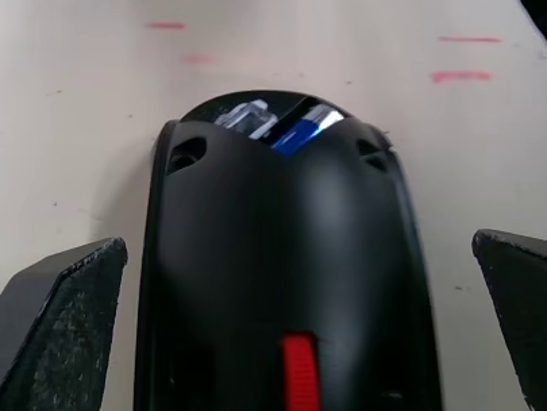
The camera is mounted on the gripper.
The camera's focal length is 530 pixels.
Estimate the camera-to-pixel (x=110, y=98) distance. 16.0 centimeters
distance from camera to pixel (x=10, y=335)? 6.3 centimeters
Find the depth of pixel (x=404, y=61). 18.0 centimeters
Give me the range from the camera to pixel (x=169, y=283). 10.6 centimeters
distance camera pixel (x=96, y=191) 13.9 centimeters
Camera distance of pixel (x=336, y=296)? 10.3 centimeters
